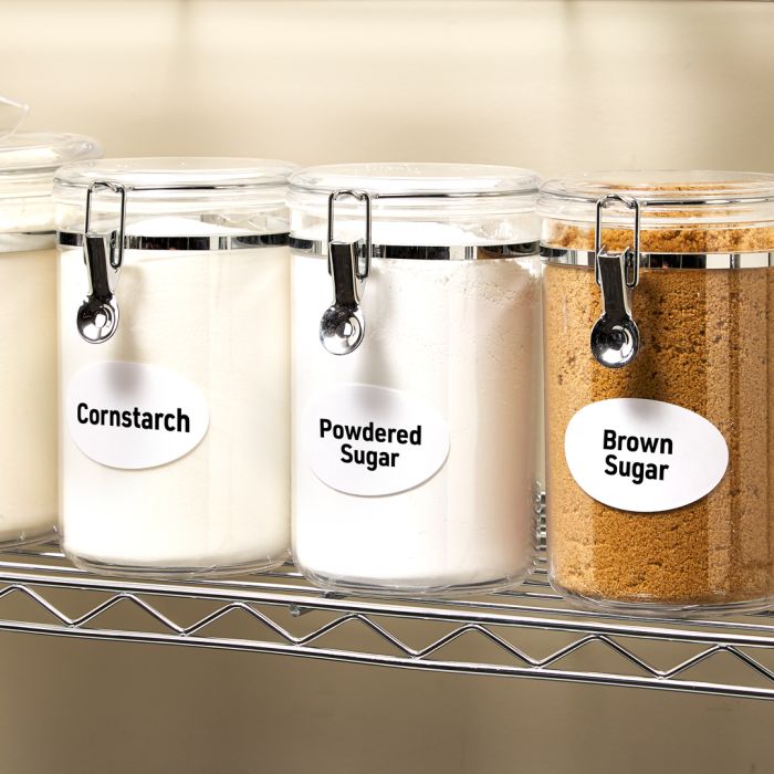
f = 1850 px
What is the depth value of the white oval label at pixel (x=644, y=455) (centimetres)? 84.0
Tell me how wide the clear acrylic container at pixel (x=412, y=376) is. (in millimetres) 116
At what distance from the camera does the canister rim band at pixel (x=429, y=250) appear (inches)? 34.2
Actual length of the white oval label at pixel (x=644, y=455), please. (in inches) 2.9
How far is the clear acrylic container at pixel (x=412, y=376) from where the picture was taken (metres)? 0.877
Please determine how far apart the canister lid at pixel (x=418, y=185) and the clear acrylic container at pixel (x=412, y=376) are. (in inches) 3.6
